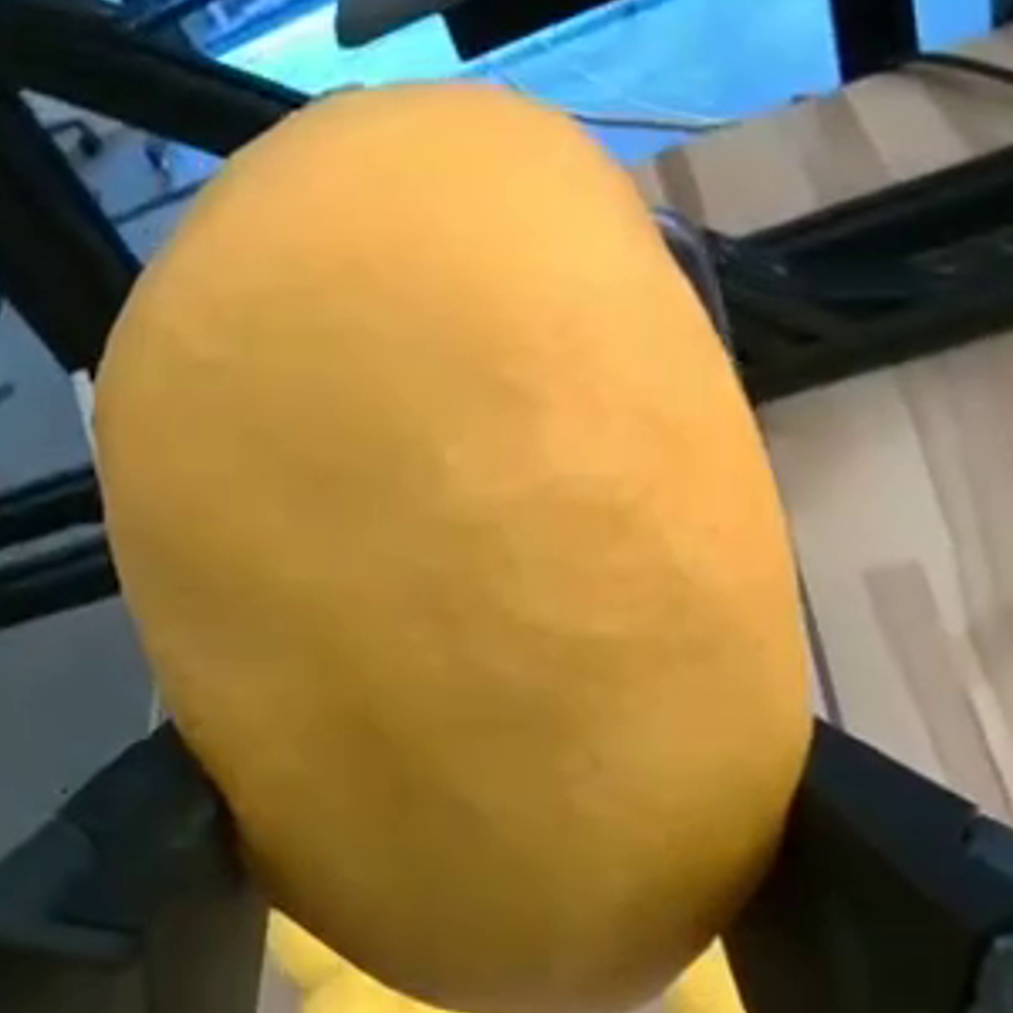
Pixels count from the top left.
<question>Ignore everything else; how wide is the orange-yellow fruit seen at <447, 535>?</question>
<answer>Roughly 4.9 cm.</answer>
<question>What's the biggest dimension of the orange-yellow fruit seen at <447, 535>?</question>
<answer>Roughly 7.3 cm.</answer>
